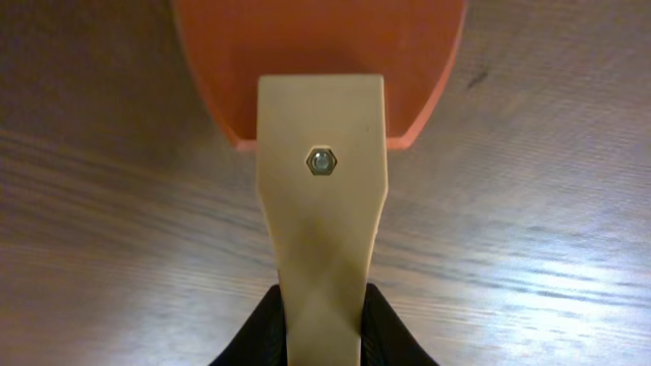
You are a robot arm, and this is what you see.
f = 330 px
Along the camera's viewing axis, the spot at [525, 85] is 12.8 cm out.
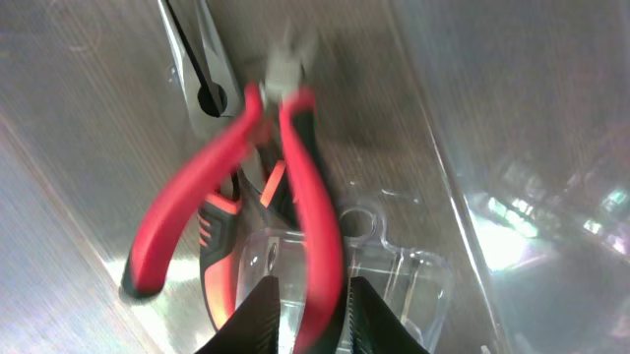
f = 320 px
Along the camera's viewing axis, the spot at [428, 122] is 12.5 cm out.
